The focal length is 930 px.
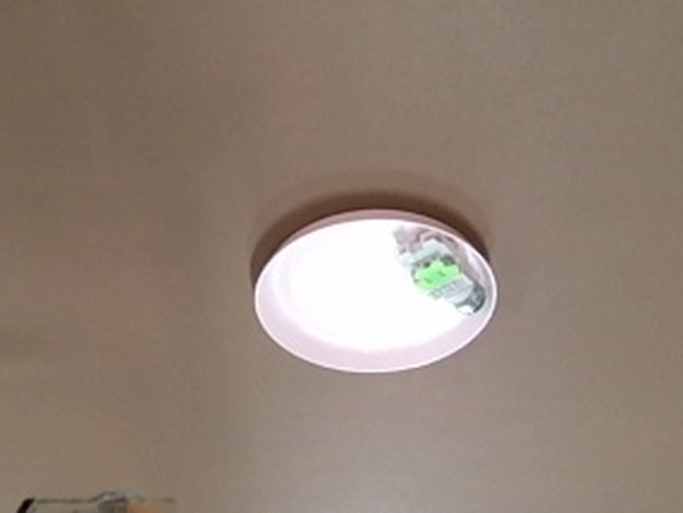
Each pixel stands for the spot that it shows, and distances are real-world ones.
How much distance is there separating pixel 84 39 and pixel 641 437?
2.104 feet

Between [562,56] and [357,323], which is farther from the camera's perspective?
[357,323]

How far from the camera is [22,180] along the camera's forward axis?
0.64 m

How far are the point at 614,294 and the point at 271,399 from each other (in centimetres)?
31.5

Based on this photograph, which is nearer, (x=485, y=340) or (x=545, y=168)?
(x=545, y=168)

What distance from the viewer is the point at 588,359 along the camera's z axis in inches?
31.68

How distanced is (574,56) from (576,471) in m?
0.52

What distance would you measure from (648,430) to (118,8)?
0.64 metres

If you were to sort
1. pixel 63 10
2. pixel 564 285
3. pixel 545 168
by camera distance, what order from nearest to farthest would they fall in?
pixel 63 10
pixel 545 168
pixel 564 285

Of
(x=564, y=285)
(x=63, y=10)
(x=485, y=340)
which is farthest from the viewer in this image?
(x=485, y=340)

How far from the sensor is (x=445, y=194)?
0.65 m

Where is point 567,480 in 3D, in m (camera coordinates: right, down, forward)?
(0.231, 0.231, 0.967)

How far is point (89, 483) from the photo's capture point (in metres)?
0.96

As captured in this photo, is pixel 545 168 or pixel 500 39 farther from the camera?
pixel 545 168

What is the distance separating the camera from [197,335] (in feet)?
2.53

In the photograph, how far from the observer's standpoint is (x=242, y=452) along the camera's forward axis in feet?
3.00

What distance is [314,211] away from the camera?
2.173 feet

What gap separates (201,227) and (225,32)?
6.76 inches

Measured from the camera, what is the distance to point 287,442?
90.4 centimetres

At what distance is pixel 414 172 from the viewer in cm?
63.8

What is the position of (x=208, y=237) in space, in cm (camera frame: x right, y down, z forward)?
(-9.9, -1.4, 68.2)

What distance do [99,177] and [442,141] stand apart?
0.776 feet

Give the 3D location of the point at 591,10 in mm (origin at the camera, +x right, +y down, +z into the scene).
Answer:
(144, -143, 543)
